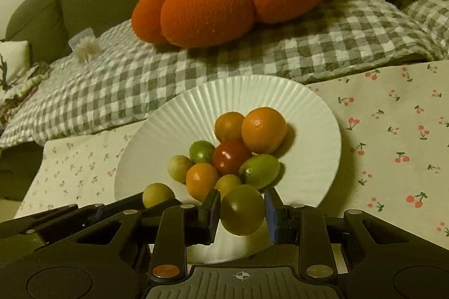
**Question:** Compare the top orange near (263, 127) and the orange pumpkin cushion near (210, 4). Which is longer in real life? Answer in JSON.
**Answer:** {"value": "orange pumpkin cushion"}

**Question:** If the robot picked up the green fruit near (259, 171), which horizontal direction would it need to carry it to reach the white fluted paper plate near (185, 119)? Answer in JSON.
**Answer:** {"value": "left"}

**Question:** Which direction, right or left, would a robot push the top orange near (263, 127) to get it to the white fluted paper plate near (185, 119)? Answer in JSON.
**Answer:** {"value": "left"}

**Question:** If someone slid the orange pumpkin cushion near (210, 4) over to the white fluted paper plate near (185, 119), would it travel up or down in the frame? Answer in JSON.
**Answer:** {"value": "down"}

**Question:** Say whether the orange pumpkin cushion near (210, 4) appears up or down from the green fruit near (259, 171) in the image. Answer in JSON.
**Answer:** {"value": "up"}

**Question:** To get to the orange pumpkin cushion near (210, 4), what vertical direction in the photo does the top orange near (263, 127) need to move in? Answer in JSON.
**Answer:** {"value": "up"}

